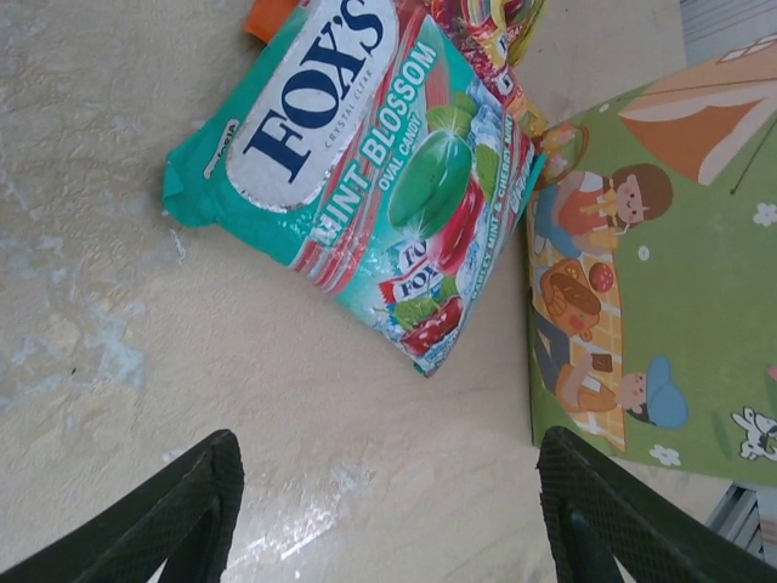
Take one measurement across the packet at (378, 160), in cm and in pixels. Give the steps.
Physical size ≈ 13.6 cm
Endpoints: (244, 77), (506, 240)
Size in the image = √((506 − 244)² + (240 − 77)²) = 309 px
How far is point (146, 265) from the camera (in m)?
0.163
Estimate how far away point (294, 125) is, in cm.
16.4
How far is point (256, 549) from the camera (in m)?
0.183
